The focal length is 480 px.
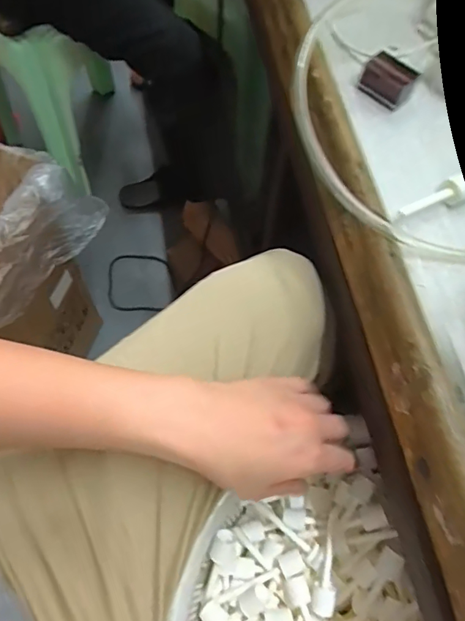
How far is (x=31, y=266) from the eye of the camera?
65.7cm

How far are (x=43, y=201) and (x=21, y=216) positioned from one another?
0.136ft

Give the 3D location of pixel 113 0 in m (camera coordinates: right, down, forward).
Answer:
(-0.187, -0.487, 0.748)

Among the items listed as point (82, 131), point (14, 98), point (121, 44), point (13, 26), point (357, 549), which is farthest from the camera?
point (82, 131)

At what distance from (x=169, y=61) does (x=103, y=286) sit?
527mm

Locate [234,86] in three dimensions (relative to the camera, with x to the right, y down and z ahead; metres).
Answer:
(0.003, -0.474, 1.007)

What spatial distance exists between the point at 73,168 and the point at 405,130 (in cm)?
82.3

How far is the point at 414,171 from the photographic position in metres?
0.357

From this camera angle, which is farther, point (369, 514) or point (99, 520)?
point (369, 514)

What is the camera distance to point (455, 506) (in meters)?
0.253

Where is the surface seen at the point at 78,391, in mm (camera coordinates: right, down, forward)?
(-88, 46, 270)

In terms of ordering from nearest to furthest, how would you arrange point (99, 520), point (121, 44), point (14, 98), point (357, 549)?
point (99, 520) → point (357, 549) → point (121, 44) → point (14, 98)

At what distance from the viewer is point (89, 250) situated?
3.678 ft

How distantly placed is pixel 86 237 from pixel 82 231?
14 millimetres

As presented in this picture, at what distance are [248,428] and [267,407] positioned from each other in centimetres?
1.9

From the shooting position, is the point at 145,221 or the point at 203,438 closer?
the point at 203,438

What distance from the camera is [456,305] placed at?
305 millimetres

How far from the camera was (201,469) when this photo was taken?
0.930 ft

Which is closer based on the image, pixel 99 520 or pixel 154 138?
pixel 99 520

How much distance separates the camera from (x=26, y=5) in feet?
2.521

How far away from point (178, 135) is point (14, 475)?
3.101ft

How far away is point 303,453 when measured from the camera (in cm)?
29.4

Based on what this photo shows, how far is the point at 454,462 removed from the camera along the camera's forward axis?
256mm
